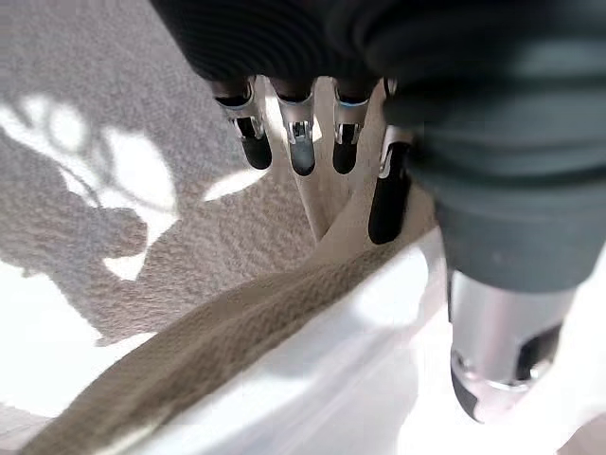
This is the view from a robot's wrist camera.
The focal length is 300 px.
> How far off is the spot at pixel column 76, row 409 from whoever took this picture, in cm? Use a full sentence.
From the lens, the spot at pixel column 76, row 409 is about 9.8 cm away.
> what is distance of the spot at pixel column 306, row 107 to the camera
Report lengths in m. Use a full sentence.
Seen from the camera, the spot at pixel column 306, row 107 lies at a depth of 0.140 m.
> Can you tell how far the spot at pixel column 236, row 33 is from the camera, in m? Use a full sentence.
The spot at pixel column 236, row 33 is at a depth of 0.074 m.
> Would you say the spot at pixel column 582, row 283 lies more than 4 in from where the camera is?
no
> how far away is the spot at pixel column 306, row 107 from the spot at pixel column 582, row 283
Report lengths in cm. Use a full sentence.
Measured point to point, the spot at pixel column 582, row 283 and the spot at pixel column 306, row 107 are 12.2 cm apart.
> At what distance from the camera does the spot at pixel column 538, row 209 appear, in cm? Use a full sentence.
In this image, the depth of the spot at pixel column 538, row 209 is roughly 5.5 cm.
